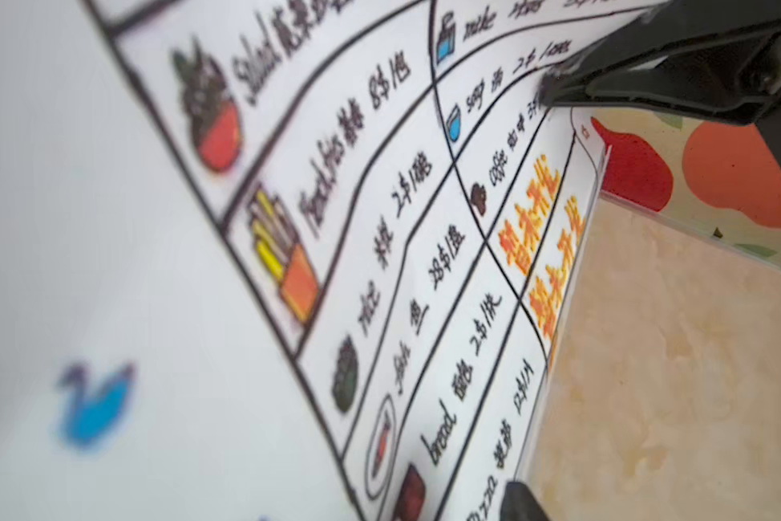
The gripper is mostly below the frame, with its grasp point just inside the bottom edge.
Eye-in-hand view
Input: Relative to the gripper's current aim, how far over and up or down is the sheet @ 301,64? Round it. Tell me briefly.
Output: About 0.01 m to the left and 0.07 m up.
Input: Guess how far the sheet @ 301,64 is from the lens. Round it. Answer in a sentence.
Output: The sheet @ 301,64 sits about 0.08 m away.
